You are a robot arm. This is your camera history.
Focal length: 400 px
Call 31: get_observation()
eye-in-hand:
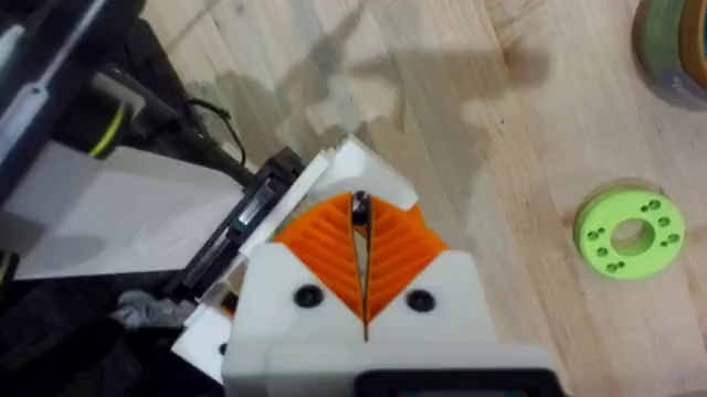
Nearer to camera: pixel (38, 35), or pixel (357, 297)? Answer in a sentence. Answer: Looking at pixel (38, 35) and pixel (357, 297), the camera sits closer to pixel (38, 35).
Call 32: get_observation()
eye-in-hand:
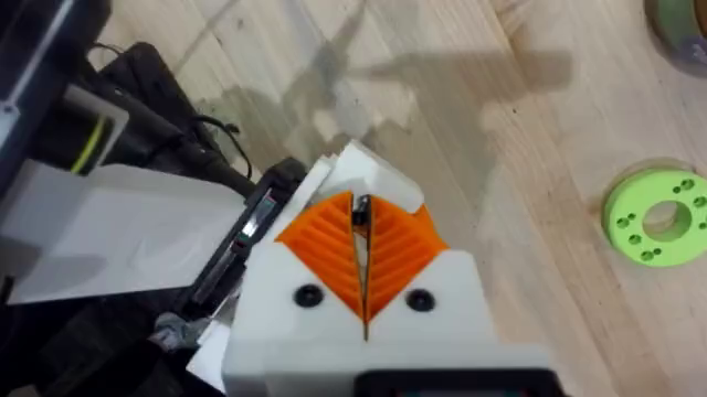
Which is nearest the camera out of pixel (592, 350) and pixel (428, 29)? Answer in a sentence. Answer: Of pixel (428, 29) and pixel (592, 350), the one nearer the lens is pixel (428, 29).
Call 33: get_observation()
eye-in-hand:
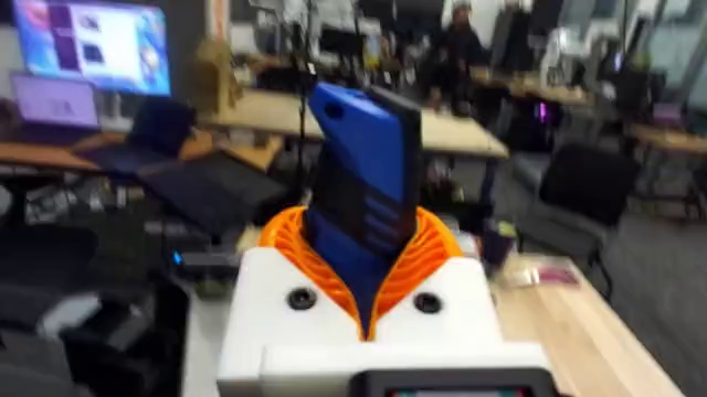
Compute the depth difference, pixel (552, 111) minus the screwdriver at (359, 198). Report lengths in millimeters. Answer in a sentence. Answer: The additional distance from the camera to pixel (552, 111), beyond the screwdriver at (359, 198), is 3942 millimetres.
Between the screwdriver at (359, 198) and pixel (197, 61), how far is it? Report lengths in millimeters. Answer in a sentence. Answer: As the crow flies, pixel (197, 61) to the screwdriver at (359, 198) is 2257 millimetres.
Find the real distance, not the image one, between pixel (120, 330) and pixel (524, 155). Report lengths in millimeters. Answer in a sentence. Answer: Taking depth into account, pixel (120, 330) and pixel (524, 155) are 4352 millimetres apart.
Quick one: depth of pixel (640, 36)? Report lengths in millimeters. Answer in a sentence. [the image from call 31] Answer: Seen from the camera, pixel (640, 36) lies at a depth of 328 millimetres.
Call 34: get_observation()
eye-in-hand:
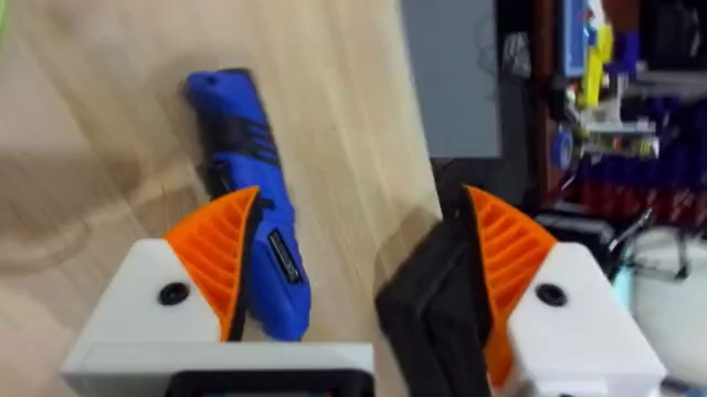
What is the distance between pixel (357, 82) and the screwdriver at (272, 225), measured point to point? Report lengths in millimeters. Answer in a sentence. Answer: As the crow flies, pixel (357, 82) to the screwdriver at (272, 225) is 178 millimetres.
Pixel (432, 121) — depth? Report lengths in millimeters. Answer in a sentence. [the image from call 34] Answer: The camera depth at pixel (432, 121) is 1433 millimetres.
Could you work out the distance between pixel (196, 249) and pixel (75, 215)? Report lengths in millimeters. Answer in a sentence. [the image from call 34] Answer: Pixel (196, 249) and pixel (75, 215) sit about 109 millimetres from each other.
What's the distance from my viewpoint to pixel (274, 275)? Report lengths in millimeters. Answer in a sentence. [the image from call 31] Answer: From the lens, pixel (274, 275) is about 147 millimetres away.
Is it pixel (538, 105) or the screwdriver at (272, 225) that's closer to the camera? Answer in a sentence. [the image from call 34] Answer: Pixel (538, 105) and the screwdriver at (272, 225) differ in depth, and the closer of them is the screwdriver at (272, 225).
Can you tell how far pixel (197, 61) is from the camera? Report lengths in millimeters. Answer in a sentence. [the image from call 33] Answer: Judging by eye, pixel (197, 61) is 2137 millimetres from the camera.
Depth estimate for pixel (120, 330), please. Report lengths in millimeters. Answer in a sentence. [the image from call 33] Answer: Along the camera's viewing axis, pixel (120, 330) is 363 millimetres out.
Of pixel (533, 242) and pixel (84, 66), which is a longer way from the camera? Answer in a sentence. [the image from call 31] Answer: Comparing how far pixel (533, 242) and pixel (84, 66) are from the camera, the farther is pixel (533, 242).
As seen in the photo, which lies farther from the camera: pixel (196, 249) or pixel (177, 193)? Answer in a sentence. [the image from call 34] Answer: Between pixel (196, 249) and pixel (177, 193), the greater distance from the camera belongs to pixel (177, 193).
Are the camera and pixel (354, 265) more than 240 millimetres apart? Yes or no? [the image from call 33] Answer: No.
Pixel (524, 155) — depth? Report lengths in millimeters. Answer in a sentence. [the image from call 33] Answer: Looking through the camera, pixel (524, 155) is about 4223 millimetres away.
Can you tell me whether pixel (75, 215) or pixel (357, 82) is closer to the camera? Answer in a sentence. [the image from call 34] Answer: The nearer to the camera, of pixel (75, 215) and pixel (357, 82), is pixel (75, 215).
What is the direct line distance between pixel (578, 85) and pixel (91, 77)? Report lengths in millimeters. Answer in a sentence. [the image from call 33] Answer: A string stretched from pixel (578, 85) to pixel (91, 77) would measure 4277 millimetres.
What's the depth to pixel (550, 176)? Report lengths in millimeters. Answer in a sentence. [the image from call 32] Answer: Relative to the camera, pixel (550, 176) sits at a depth of 371 millimetres.
